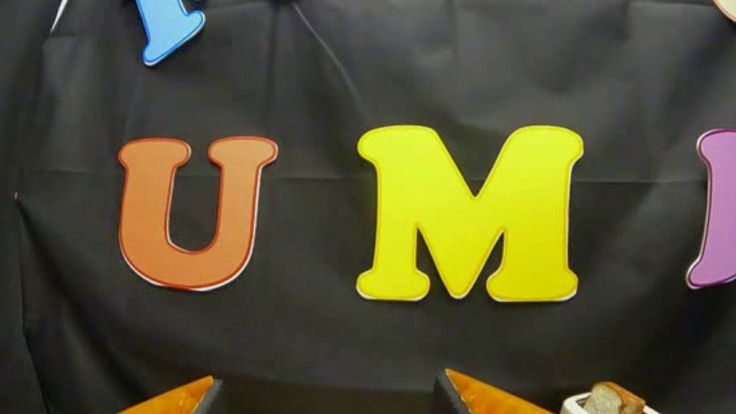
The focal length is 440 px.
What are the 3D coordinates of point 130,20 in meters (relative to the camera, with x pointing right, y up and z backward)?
(-0.501, 0.456, -0.718)

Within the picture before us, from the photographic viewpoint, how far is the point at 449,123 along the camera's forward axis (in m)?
0.579

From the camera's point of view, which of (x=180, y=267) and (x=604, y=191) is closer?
(x=604, y=191)

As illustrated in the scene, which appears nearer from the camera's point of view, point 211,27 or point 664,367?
point 664,367

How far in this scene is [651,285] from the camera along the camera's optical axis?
0.515m

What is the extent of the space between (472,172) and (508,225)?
96 millimetres

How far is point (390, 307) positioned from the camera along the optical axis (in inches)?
23.27

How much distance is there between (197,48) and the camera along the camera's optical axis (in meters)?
0.683

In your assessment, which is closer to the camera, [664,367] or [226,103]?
[664,367]

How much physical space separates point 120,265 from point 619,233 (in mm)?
806

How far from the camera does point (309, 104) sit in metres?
0.636

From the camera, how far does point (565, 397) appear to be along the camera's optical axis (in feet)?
1.792

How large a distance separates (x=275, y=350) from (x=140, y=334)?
0.246 meters

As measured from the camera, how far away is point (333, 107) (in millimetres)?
622

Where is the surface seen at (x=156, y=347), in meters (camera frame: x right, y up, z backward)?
(-0.352, -0.273, -0.614)

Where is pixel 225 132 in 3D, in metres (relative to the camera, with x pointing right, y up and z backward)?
(-0.234, 0.139, -0.657)

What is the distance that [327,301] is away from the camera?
60.3cm

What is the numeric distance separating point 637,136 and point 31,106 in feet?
3.742

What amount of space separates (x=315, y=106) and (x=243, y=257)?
288 mm

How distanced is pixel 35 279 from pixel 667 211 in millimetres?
1127

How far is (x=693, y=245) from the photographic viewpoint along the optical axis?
485mm
